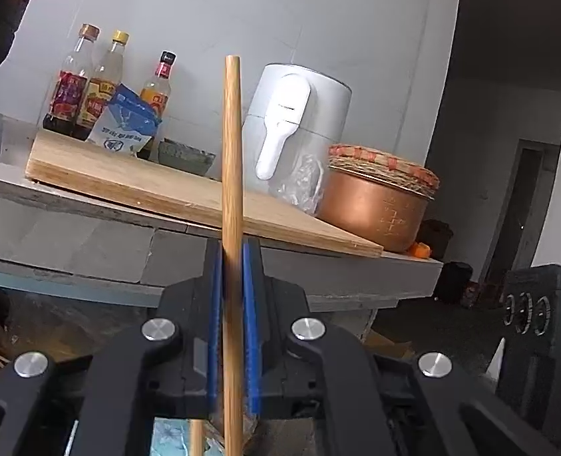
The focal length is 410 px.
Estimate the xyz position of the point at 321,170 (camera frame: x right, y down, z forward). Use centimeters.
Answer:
(7.6, -10.4, 73.8)

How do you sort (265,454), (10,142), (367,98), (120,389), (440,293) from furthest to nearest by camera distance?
(440,293), (367,98), (265,454), (10,142), (120,389)

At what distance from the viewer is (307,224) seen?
21.37 inches

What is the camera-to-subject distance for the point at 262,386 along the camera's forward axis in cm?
7.5

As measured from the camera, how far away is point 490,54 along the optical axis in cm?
414.6

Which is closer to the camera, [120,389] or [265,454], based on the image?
[120,389]

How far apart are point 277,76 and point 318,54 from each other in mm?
376

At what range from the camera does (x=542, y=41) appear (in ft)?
11.279

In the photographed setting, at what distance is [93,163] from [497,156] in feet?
16.738

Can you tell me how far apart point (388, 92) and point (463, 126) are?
4.063 metres

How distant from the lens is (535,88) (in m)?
4.191

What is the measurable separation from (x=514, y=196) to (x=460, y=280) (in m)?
1.375

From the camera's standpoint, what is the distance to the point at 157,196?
1.184 feet

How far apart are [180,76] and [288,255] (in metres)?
0.610

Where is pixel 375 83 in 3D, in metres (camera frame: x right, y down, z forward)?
(0.338, -0.485, 1.325)

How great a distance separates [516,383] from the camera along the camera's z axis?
17.1 cm

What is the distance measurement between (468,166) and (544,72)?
1.556 meters

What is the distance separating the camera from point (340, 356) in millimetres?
77

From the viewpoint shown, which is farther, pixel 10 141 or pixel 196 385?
pixel 10 141

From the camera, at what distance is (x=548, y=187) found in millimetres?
4402

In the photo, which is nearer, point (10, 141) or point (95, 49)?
point (10, 141)

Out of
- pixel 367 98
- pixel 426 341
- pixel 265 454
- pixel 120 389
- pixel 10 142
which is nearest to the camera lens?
pixel 120 389

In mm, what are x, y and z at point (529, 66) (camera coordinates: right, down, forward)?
(3069, -1736, 3982)
